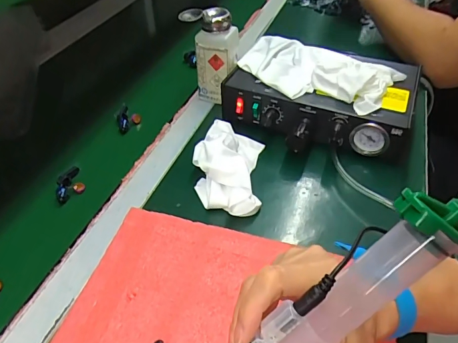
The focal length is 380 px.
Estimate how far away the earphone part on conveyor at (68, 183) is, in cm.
45.0
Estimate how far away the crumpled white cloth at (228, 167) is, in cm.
44.5
